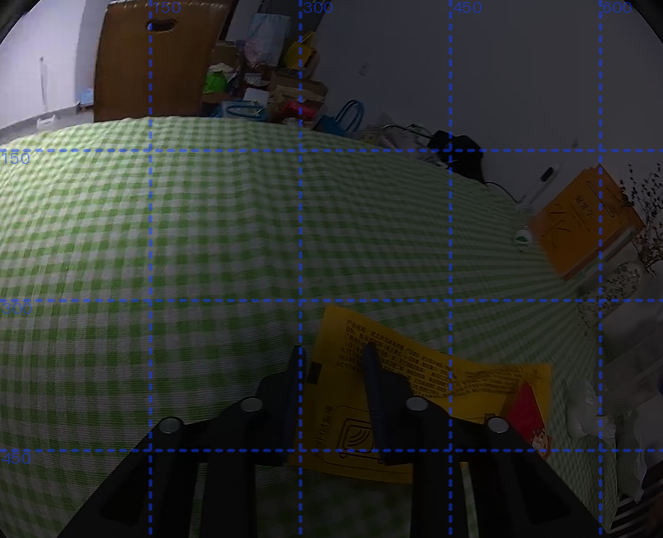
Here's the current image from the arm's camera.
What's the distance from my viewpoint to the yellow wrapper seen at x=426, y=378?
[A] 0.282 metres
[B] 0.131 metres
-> [B] 0.131 metres
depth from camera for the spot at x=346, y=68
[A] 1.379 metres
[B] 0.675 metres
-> [A] 1.379 metres
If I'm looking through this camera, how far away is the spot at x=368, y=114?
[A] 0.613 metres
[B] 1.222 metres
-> [B] 1.222 metres
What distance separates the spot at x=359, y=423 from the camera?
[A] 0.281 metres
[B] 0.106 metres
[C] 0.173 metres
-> [B] 0.106 metres
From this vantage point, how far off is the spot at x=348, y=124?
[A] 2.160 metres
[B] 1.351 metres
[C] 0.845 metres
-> [B] 1.351 metres
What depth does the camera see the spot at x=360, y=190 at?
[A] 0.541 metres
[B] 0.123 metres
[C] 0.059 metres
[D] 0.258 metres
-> [D] 0.258 metres
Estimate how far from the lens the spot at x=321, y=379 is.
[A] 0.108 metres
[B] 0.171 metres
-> [A] 0.108 metres
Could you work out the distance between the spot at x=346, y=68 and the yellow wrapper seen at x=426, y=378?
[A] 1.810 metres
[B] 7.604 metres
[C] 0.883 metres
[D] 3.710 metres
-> [A] 1.810 metres
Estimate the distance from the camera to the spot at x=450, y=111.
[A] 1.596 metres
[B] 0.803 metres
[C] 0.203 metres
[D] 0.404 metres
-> [B] 0.803 metres
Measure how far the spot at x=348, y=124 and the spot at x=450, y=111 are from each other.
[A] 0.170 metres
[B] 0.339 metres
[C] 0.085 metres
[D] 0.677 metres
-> [D] 0.677 metres
